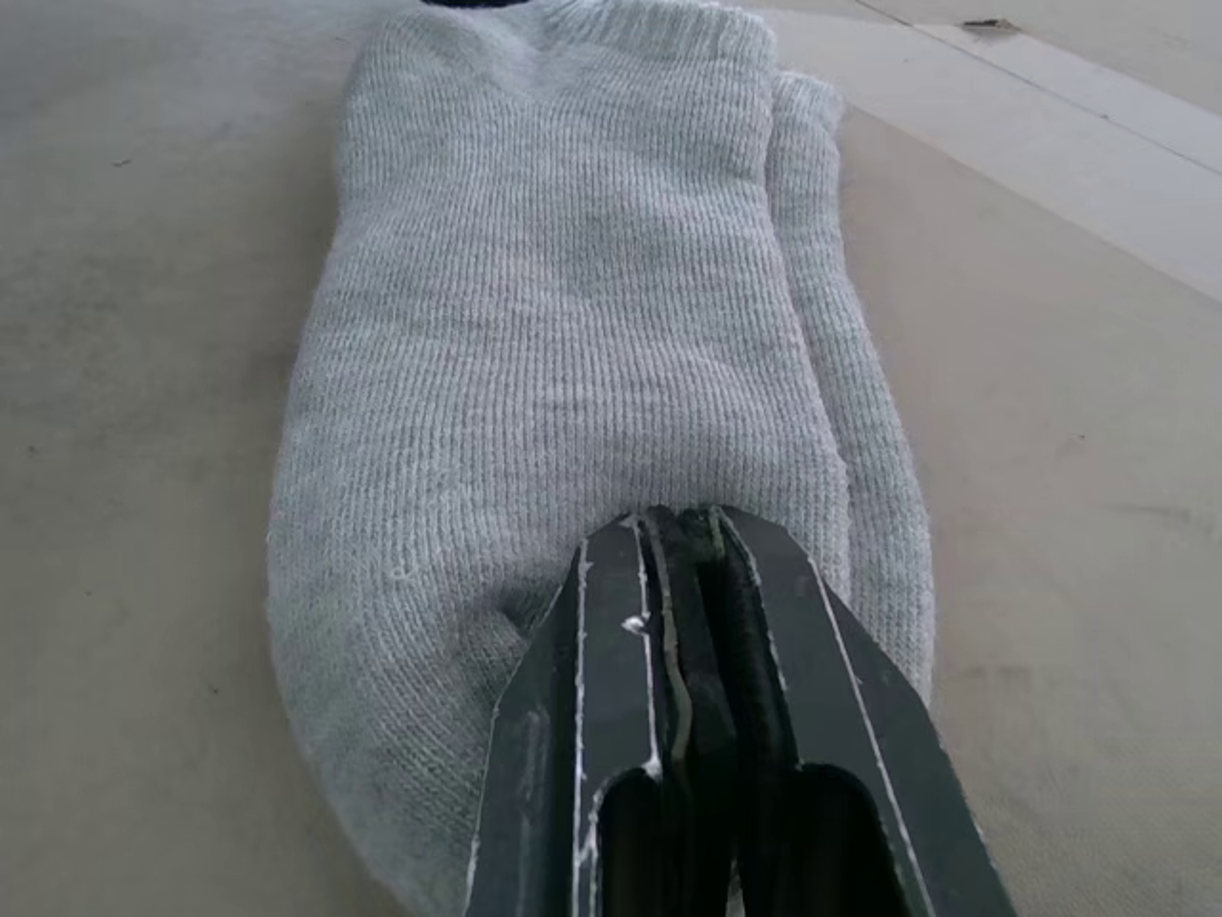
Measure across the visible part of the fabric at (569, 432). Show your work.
Real size ≈ 9.2 cm
Endpoints: (275, 494), (876, 368)
Size in the image = √((876 − 275)² + (494 − 368)²) = 614 px
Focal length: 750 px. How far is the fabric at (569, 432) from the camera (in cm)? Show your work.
Depth = focal length × real size / size in the image = 750 × 9.2 / 614 = 11.2 cm
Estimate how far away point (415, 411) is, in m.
0.101
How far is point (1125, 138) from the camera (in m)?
0.173
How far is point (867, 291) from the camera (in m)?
0.137
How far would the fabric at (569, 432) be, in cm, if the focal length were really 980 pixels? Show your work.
Depth = focal length × real size / size in the image = 980 × 9.2 / 614 = 14.7 cm
